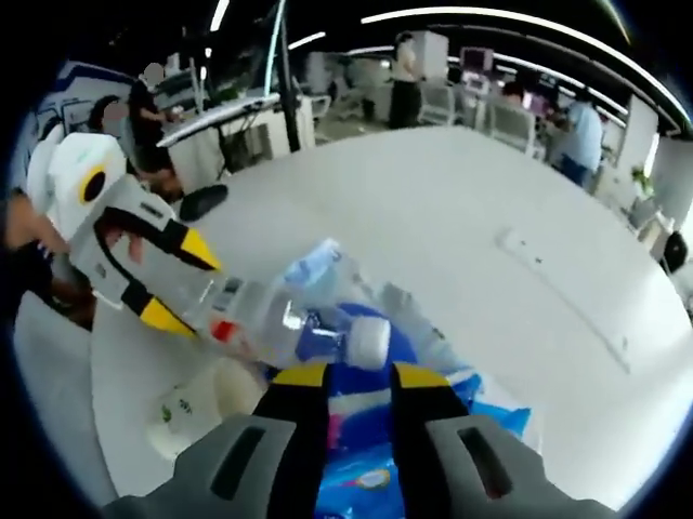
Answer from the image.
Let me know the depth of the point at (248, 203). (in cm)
32.3
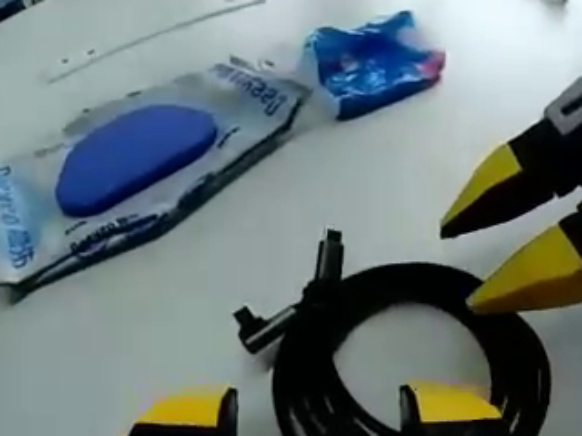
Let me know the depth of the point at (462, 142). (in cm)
24.1
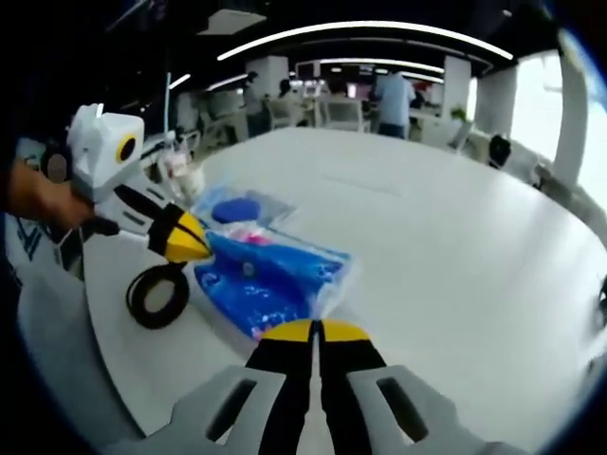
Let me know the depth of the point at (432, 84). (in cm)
333.8
